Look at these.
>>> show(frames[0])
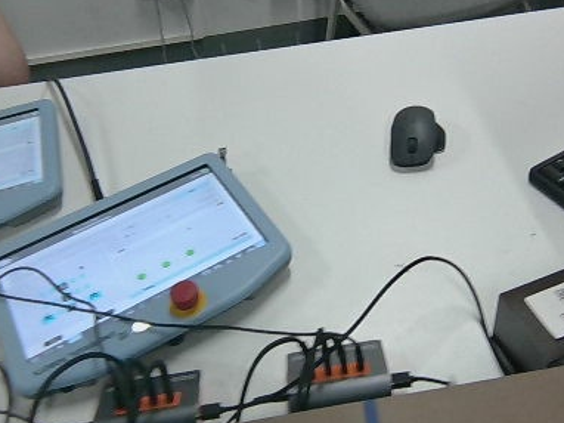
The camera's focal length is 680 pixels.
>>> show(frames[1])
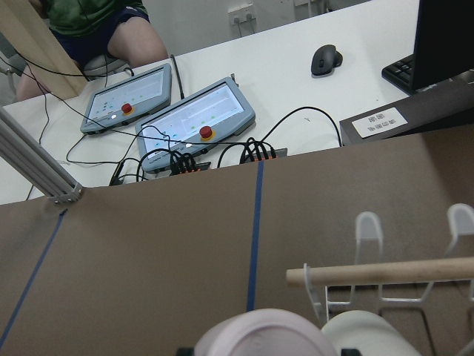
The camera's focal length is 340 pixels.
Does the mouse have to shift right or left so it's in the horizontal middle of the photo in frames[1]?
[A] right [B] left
[B] left
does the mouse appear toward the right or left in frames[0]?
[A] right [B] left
[A] right
